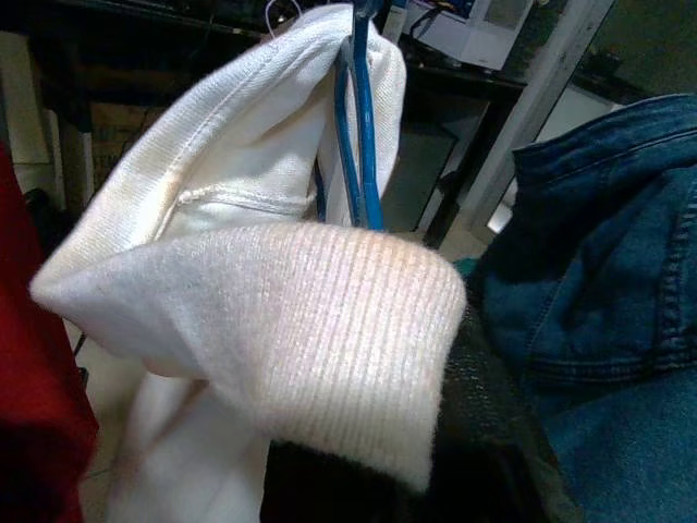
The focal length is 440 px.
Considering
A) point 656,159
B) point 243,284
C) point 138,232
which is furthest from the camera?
point 656,159

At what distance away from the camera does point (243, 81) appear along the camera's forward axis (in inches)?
4.95

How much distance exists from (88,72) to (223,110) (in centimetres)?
104.4

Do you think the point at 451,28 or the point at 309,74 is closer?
the point at 309,74

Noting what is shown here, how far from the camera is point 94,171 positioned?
39.23 inches

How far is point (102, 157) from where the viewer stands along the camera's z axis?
1.010 metres

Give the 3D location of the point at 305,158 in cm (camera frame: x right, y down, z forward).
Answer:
(-1.5, -3.5, 15.4)

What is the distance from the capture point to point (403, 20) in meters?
1.019

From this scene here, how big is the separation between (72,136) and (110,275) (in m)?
1.030

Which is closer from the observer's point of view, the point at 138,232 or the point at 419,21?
the point at 138,232

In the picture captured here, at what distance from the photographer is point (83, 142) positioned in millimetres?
912

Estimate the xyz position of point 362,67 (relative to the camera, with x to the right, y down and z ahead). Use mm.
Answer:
(3, -51, 116)

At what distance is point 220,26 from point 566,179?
654mm

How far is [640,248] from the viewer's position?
284mm

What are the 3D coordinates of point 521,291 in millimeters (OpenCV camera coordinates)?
(153, 28, 392)

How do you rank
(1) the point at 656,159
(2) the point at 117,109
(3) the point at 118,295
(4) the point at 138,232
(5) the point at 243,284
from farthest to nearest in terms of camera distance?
(2) the point at 117,109, (1) the point at 656,159, (4) the point at 138,232, (3) the point at 118,295, (5) the point at 243,284

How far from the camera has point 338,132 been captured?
0.448ft

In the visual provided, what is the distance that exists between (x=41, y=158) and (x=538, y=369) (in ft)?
3.589

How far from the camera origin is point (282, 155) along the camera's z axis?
151 mm

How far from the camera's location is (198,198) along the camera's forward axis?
143 millimetres

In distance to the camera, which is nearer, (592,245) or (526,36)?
(592,245)

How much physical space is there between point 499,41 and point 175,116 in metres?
1.145

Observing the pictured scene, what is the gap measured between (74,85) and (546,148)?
98.5 centimetres
